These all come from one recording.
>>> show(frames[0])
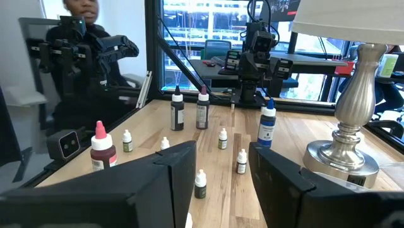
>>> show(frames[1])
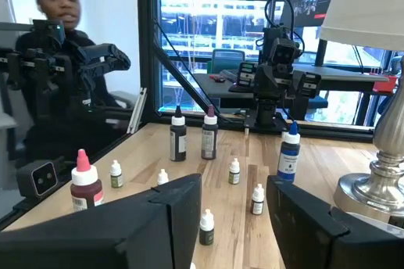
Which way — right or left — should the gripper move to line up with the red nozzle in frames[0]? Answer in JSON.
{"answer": "left"}
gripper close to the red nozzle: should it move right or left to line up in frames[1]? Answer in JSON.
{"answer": "left"}
